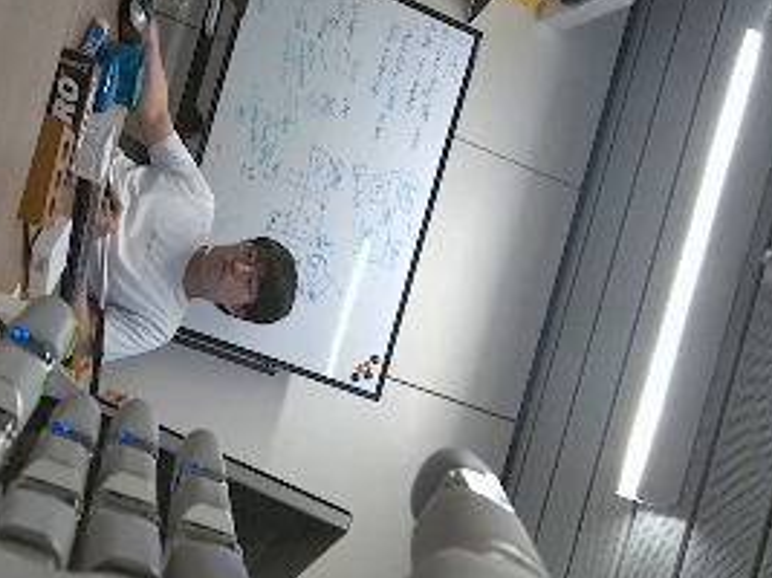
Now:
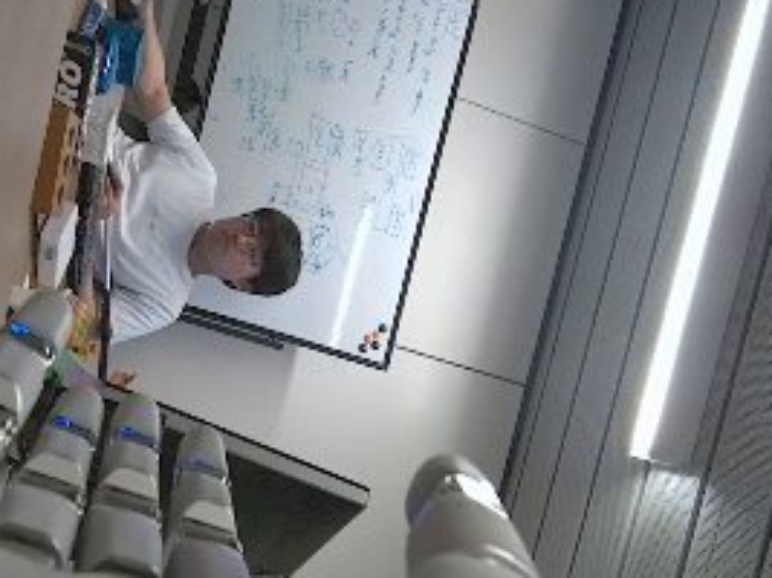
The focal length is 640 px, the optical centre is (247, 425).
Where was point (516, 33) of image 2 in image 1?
[513, 77]
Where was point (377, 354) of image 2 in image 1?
[369, 383]
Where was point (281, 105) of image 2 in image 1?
[283, 136]
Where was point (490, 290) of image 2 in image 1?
[483, 325]
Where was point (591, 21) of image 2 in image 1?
[587, 69]
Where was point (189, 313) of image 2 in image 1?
[184, 336]
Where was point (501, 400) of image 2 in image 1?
[492, 435]
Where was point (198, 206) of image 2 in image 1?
[196, 230]
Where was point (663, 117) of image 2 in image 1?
[655, 162]
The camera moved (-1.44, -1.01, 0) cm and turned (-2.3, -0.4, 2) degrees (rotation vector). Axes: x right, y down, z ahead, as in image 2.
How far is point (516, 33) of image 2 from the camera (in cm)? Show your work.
In image 1: (513, 77)
Lens distortion: small, but non-square pixels can throw off triangulation
Depth ~ 236.7 cm
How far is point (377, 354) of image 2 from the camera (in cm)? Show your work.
In image 1: (369, 383)
Lens distortion: small
Corrected for the turn = (369, 383) rotated by (2.3, 0.4, -2) degrees = (372, 353)
Disparity in x = 372 - 377 = -5 px, too small to triangulate
Depth ~ 211.5 cm
